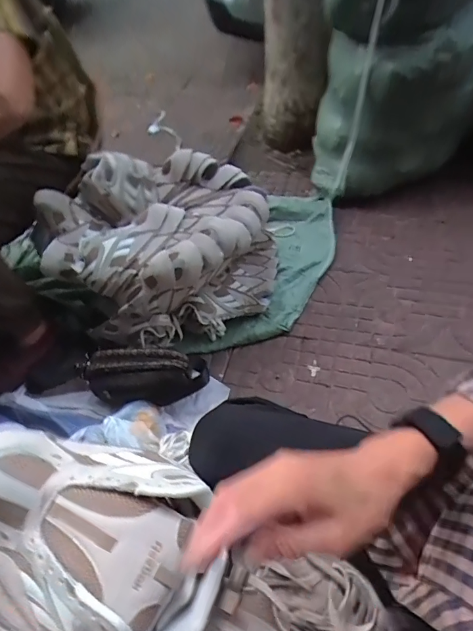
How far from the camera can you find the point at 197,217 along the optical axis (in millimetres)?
876

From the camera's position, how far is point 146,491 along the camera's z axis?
0.358 meters

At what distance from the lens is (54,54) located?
91.6 centimetres

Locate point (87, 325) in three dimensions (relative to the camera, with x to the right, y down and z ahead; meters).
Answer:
(-0.393, 0.027, 1.080)

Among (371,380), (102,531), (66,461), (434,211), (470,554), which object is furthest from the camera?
(434,211)

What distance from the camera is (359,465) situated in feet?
0.940

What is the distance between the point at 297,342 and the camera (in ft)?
3.304

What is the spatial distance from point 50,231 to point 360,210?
86.9cm

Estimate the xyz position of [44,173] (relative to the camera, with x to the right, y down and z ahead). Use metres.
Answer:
(-0.423, -0.313, 0.903)

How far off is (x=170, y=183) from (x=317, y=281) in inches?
17.92

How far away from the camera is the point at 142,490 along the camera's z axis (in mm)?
358

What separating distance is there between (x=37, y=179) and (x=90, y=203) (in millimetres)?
119

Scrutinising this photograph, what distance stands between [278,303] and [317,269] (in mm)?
162

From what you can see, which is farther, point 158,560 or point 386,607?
point 386,607

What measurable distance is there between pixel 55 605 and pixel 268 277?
84.4cm

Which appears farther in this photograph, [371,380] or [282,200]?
[282,200]

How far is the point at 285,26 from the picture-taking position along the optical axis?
1097mm

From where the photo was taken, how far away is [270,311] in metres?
1.059

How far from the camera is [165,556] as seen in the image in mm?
347

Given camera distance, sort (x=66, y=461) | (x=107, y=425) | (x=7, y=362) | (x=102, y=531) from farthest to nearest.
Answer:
(x=7, y=362), (x=107, y=425), (x=66, y=461), (x=102, y=531)

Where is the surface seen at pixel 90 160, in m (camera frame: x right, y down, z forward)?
(-0.330, -0.351, 0.931)

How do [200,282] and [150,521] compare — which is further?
[200,282]

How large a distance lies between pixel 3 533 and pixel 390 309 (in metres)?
0.918
